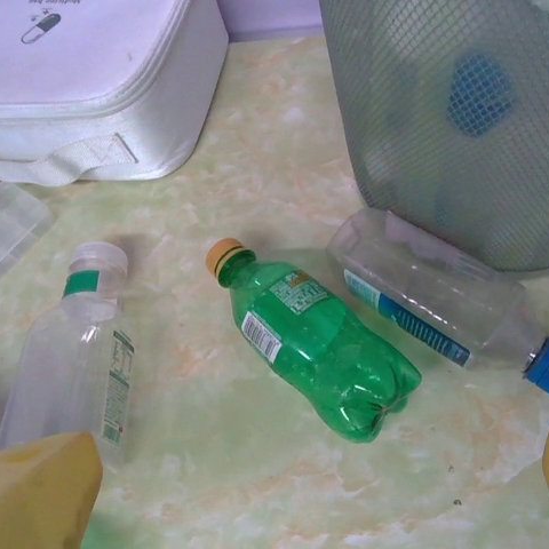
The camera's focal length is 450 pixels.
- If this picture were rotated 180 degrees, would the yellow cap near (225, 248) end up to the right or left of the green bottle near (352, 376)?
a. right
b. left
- a
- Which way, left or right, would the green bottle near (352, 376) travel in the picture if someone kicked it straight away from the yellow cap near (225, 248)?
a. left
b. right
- b
